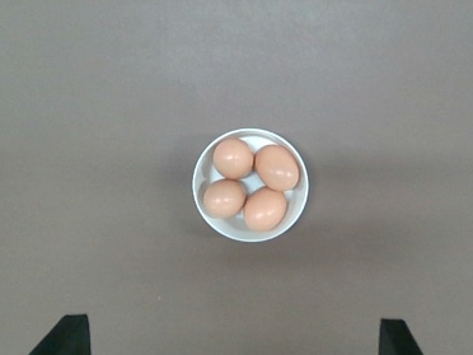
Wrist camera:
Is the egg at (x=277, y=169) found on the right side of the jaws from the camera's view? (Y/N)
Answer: Y
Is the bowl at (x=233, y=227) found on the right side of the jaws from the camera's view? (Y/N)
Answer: N
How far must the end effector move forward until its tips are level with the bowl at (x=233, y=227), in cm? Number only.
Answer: 35.4
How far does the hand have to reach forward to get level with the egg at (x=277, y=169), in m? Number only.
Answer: 0.342
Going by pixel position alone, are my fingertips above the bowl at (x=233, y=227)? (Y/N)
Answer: N
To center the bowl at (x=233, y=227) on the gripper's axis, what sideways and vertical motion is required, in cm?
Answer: 2.6 left and 6.4 down
